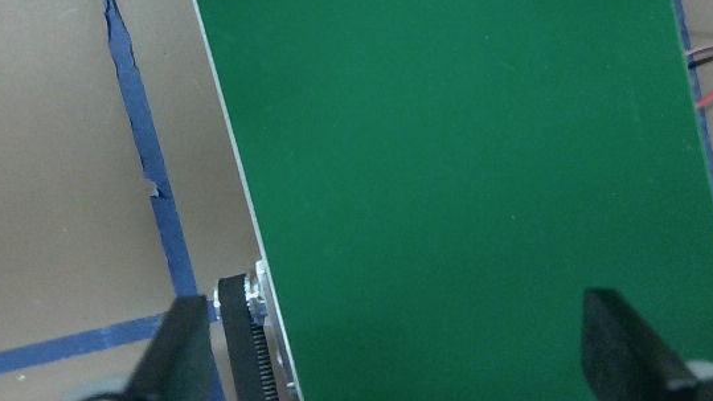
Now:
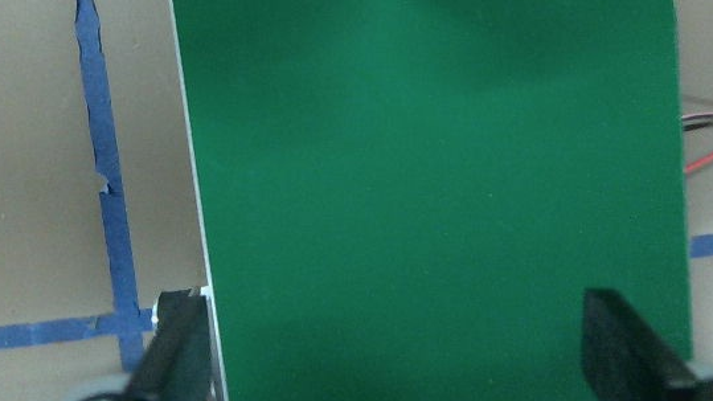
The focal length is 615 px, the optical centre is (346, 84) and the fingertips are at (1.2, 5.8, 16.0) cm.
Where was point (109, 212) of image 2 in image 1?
[161, 215]
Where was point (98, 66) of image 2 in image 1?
[134, 80]
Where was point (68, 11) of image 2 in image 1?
[100, 32]
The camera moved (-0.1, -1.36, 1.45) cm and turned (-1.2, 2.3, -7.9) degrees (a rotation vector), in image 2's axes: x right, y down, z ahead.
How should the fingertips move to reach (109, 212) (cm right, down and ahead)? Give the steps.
Same point in image 1: (161, 215)
Lens distortion: small
Corrected for the turn = (161, 215) rotated by (1.2, -2.3, 7.9) degrees = (119, 175)
Parallax in y = 175 - 212 = -37 px
Pixels from centre = 175 - 84 = 91 px
Depth = (focal length · move down - pixels from centre · move ahead) / parallax = (615 · (-1.36) - 91 · 1.45) / (-37) = (-836.4 - 131.95) / (-37) = -968.35 / (-37) = 26.2 cm
Right of the camera = (x - centre x) · depth / focal length = (109 - 346) · 26.2 / 615 = -10.1 cm
Down from the camera = (y - centre y) · depth / focal length = (212 - 84) · 26.2 / 615 = 5.5 cm
From the fingertips = (right, down, depth) - fingertips = (-10.1, 5.5, 26.2) - (1.2, 5.8, 16.0) = (-11.3, -0.3, 10.2) cm
Between the fingers? no
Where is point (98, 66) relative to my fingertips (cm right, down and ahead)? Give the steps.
Same point in image 1: (134, 80)
Lens distortion: small
Corrected for the turn = (134, 80) rotated by (1.2, -2.3, 7.9) degrees = (109, 36)
Parallax in y = 36 - 66 = -30 px
Pixels from centre = 36 - 84 = -48 px
Depth = (focal length · move down - pixels from centre · move ahead) / parallax = (615 · (-1.36) - (-48) · 1.45) / (-30) = (-836.4 - (-69.6)) / (-30) = -766.8 / (-30) = 25.6 cm
Right of the camera = (x - centre x) · depth / focal length = (98 - 346) · 25.6 / 615 = -10.3 cm
Down from the camera = (y - centre y) · depth / focal length = (66 - 84) · 25.6 / 615 = -0.7 cm
From the fingertips = (right, down, depth) - fingertips = (-10.3, -0.7, 25.6) - (1.2, 5.8, 16.0) = (-11.5, -6.5, 9.6) cm
Between the fingers? no
